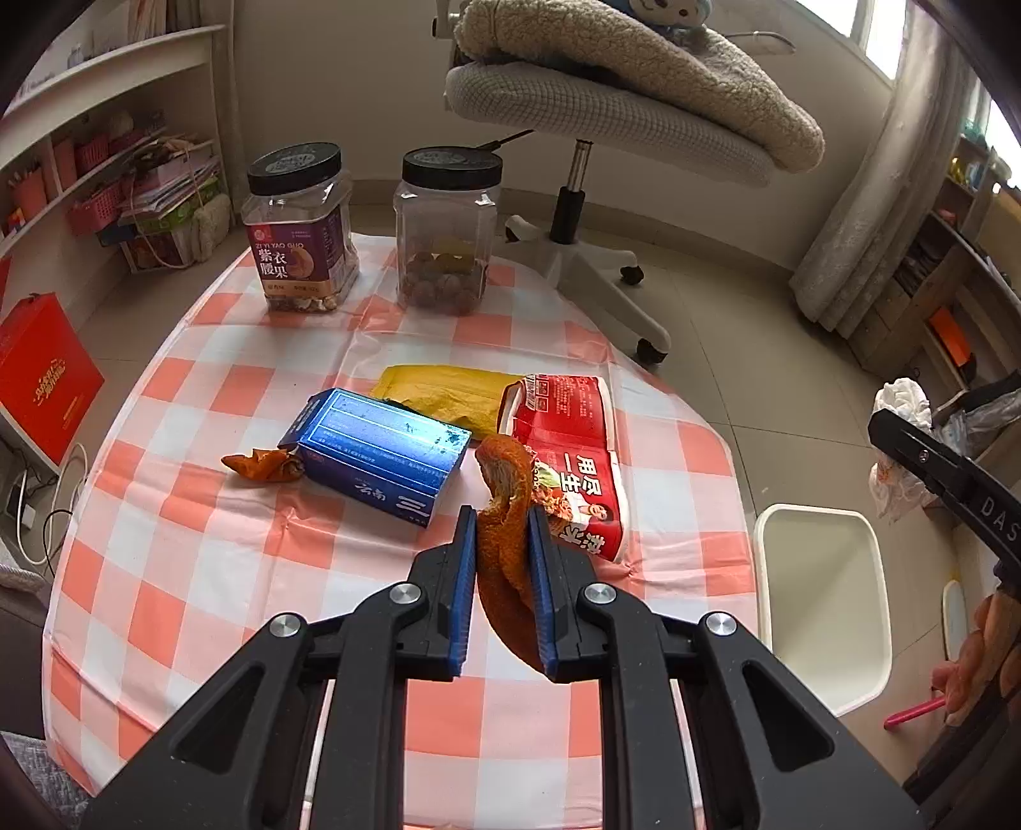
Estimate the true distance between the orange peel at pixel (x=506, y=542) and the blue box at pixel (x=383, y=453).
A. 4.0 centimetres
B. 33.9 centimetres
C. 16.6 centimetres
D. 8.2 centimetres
C
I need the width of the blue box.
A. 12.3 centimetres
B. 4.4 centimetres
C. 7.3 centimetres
C
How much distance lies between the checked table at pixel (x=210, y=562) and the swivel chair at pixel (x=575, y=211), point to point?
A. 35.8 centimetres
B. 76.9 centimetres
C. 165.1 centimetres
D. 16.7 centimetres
B
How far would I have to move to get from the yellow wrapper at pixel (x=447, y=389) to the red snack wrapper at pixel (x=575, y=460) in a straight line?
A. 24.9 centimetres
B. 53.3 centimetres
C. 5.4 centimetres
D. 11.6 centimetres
D
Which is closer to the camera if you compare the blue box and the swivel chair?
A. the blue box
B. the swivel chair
A
